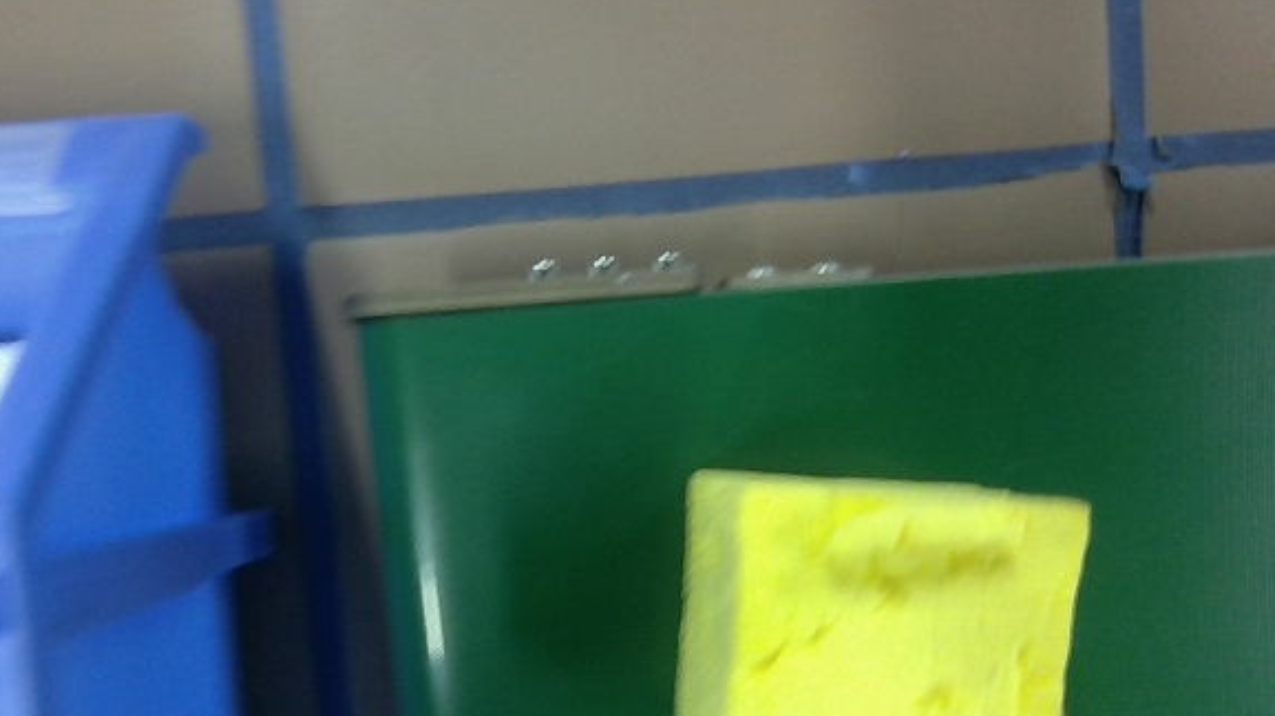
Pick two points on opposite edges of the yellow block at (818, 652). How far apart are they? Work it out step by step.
Real size ≈ 7.9 cm
Opposite edges: (681, 645), (1065, 666)
Size in the image = √((1065 − 681)² + (666 − 645)²) = 385 px
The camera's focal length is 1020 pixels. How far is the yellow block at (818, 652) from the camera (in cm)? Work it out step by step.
Depth = focal length × real size / size in the image = 1020 × 7.9 / 385 = 20.9 cm
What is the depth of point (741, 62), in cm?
29.2
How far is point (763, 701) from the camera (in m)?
0.201
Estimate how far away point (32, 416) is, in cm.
18.5
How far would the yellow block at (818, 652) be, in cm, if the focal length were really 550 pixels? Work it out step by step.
Depth = focal length × real size / size in the image = 550 × 7.9 / 385 = 11.3 cm
